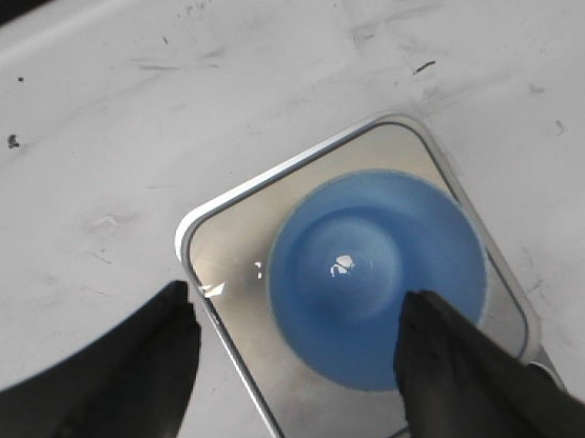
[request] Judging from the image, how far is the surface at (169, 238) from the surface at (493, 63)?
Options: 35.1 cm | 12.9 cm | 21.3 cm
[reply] 21.3 cm
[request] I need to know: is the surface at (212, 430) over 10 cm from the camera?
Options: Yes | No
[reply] Yes
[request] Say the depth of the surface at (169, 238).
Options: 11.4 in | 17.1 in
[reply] 11.4 in
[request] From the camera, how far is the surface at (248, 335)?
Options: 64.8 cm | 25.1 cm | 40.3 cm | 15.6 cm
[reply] 25.1 cm
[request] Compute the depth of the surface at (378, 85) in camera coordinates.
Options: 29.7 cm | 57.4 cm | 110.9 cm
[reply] 29.7 cm
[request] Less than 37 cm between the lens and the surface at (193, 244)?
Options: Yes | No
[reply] Yes
